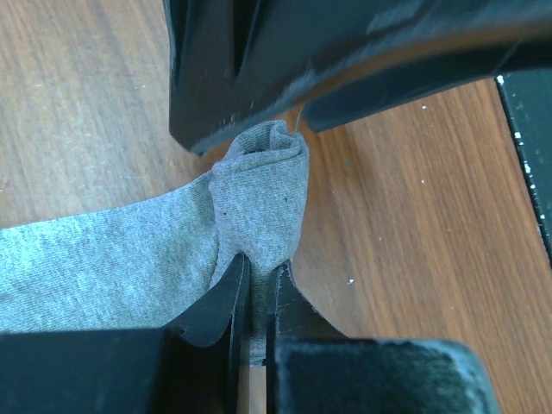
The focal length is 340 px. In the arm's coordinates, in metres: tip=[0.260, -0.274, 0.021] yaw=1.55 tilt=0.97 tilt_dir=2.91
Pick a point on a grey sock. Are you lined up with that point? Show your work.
Grey sock: pixel (259, 198)
Spot straight below the gripper: (263, 265)
Offset right in the picture ≈ -0.008 m
Offset up in the picture ≈ 0.026 m
Picture right, in the arm's axes = (cos(yaw), sin(yaw)) = (cos(1.55), sin(1.55)) = (0.021, 1.000)
Picture up, in the arm's axes = (-sin(yaw), cos(yaw)) = (-1.000, 0.021)
Move = offset right * picture right + offset up * picture up = -0.008 * (0.021, 1.000) + 0.026 * (-1.000, 0.021) = (-0.026, -0.007) m
Goal = tip + move = (0.260, -0.274) + (-0.026, -0.007) = (0.234, -0.281) m
Length of the move = sqrt((-0.026)^2 + (-0.007)^2) = 0.027 m
Lined up (within 0.02 m)? 0.027 >= 0.02, so no
